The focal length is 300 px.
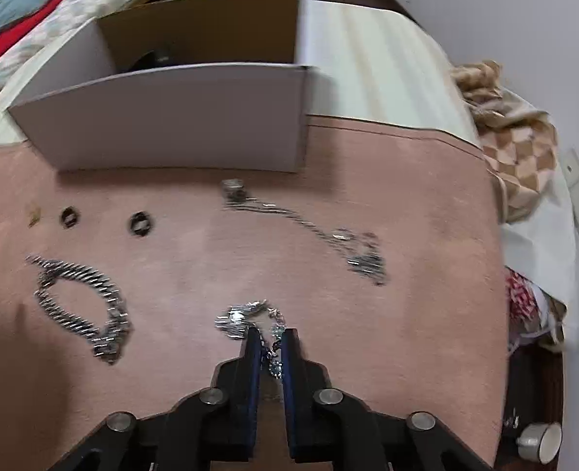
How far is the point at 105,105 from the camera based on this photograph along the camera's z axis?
0.403 ft

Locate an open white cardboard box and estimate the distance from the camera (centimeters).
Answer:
(175, 115), 13.4 centimeters

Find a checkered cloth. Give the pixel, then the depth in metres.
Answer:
[515, 149], 0.515 metres

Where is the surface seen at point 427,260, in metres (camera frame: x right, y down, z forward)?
(0.076, 0.012, 0.152)

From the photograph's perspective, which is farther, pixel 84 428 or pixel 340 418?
pixel 84 428

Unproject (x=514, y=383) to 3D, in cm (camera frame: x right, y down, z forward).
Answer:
(53.4, 32.4, 48.7)

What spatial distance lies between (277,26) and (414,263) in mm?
193

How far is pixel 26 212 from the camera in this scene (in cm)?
15.7

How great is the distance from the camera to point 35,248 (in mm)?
145

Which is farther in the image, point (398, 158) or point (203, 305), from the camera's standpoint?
point (398, 158)

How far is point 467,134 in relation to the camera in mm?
205

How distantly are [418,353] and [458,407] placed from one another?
0.039 m

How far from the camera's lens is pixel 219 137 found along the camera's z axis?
14.8cm

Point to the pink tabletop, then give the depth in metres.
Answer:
(418, 271), 0.149 metres

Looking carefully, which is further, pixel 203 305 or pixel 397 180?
pixel 397 180

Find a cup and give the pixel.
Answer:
(540, 439)

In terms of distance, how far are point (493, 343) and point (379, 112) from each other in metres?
0.172

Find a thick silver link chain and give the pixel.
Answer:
(87,305)

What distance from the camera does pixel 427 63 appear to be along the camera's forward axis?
248 mm

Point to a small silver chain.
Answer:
(245, 315)

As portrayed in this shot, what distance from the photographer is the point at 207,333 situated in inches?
5.10

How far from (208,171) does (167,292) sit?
7.5 centimetres

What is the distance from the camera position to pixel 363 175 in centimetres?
17.5
